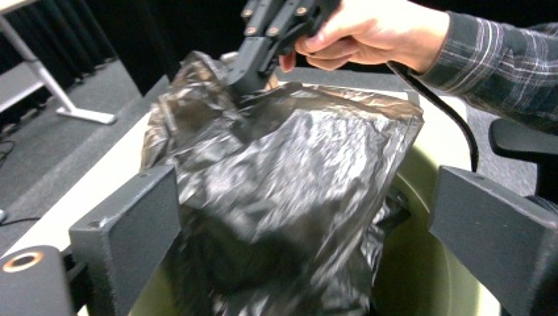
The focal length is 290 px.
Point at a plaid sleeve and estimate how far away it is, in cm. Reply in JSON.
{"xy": [495, 69], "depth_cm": 25.8}
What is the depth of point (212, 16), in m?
1.46
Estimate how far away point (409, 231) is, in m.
0.20
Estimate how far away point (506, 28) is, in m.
0.25
